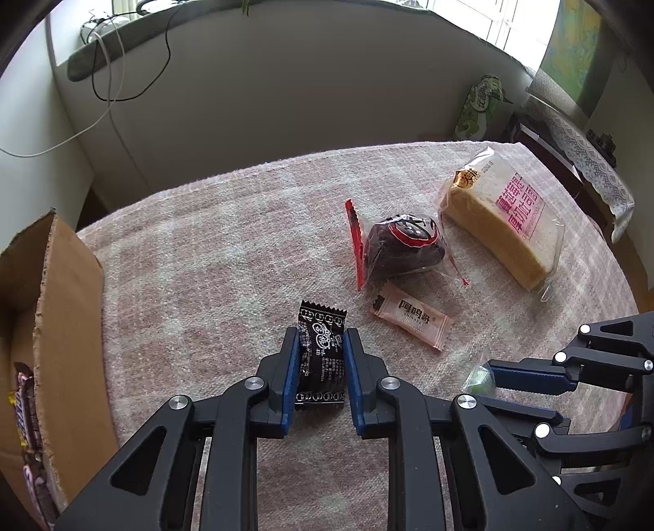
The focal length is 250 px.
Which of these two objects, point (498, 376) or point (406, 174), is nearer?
point (498, 376)

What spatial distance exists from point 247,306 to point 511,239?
0.18 m

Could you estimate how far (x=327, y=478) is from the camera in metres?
0.09

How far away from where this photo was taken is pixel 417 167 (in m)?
0.21

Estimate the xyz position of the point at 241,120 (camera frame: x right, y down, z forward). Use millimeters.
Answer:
(-178, -334, 464)

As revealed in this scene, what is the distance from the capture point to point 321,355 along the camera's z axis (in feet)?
0.36

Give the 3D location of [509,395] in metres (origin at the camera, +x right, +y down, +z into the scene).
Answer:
(0.118, 0.077, 0.111)

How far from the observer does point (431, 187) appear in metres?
0.20

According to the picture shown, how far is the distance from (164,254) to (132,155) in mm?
473

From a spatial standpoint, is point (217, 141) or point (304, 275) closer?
point (304, 275)

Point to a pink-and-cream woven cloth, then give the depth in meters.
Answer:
(213,244), 0.151 meters

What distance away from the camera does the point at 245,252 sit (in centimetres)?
14.9

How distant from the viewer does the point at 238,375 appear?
0.11 metres

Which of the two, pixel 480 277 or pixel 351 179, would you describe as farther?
pixel 351 179

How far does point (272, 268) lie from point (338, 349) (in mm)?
61

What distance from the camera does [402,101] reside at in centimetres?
57.2

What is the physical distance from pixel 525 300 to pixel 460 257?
0.07 meters

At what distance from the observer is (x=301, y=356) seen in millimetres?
107

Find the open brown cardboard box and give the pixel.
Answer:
(61, 286)
